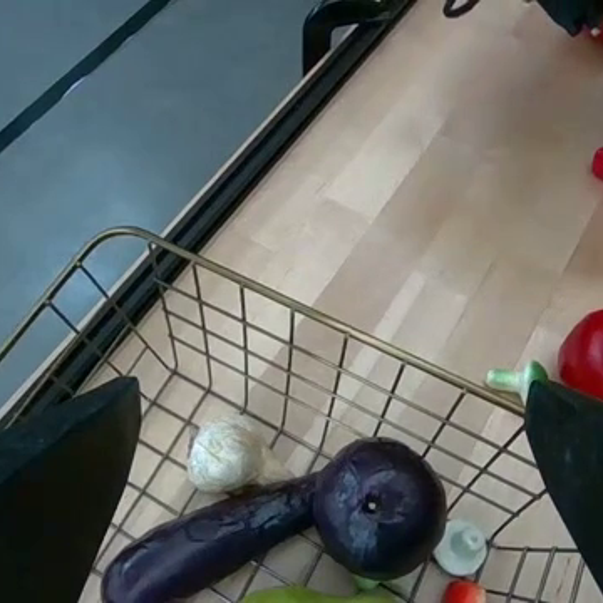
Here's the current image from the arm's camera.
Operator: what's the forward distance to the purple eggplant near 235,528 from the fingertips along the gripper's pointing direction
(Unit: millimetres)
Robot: 140 millimetres
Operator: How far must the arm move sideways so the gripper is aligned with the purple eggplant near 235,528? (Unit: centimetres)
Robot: 4.0 centimetres to the left
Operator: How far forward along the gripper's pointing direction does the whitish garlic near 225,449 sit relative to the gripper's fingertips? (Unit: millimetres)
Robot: 167 millimetres
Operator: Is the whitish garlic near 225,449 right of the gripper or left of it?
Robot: Left
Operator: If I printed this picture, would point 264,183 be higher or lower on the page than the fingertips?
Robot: Higher
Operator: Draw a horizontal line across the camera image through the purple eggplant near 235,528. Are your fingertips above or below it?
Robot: Above
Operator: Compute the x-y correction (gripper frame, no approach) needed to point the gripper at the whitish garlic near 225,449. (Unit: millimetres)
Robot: 48 millimetres to the left and 127 millimetres down
